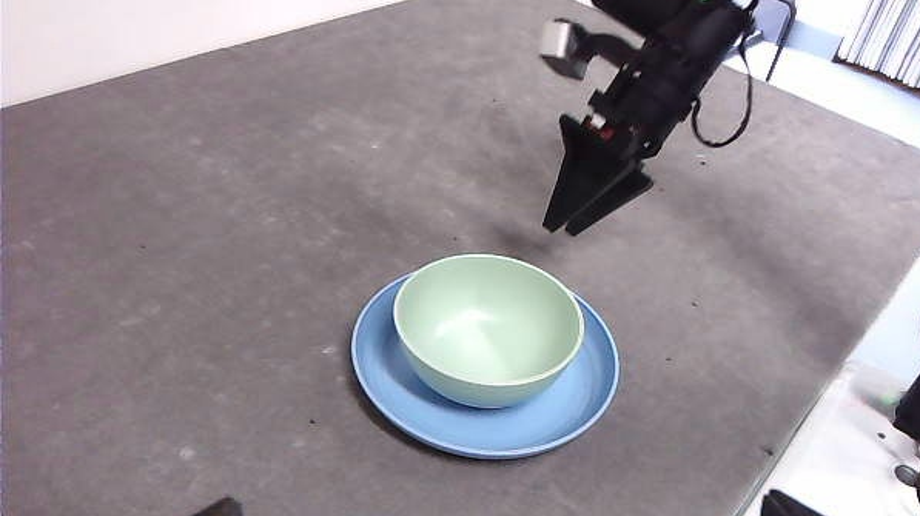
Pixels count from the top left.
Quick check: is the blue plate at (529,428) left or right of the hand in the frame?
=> right
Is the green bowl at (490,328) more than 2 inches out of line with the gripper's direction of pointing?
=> yes
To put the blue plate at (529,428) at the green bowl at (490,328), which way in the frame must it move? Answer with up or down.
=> up
